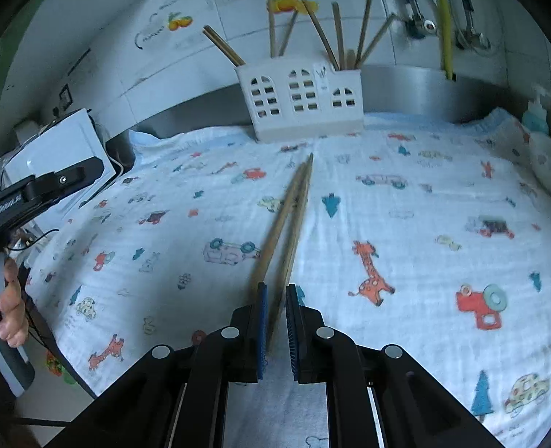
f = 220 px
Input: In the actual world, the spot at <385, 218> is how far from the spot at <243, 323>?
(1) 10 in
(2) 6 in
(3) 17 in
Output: (2)
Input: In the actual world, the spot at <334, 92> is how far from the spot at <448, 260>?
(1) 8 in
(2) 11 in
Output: (2)
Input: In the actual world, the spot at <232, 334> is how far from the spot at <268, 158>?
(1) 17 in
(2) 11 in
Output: (2)
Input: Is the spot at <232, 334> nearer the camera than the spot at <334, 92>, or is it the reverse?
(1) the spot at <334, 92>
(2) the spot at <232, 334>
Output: (2)
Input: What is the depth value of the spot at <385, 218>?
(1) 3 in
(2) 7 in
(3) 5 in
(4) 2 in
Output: (2)
